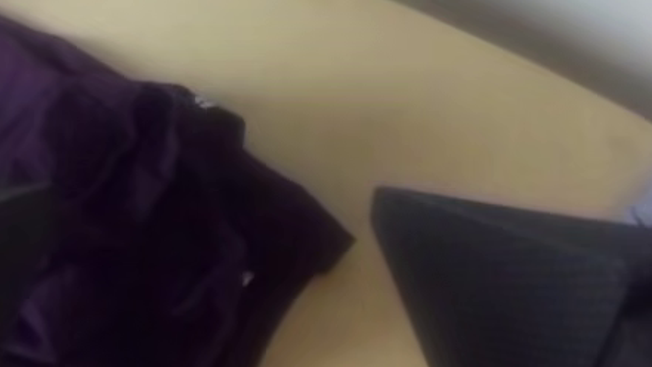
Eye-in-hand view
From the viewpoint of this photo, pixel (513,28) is 60.4 cm away.
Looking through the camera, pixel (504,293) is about 7.3 cm away.
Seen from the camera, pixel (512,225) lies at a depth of 7.2 cm.
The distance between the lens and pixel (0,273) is 7.6 cm.
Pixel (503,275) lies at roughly 7.3 cm from the camera.
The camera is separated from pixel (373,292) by 31.8 cm.
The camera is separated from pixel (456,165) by 35.9 cm.
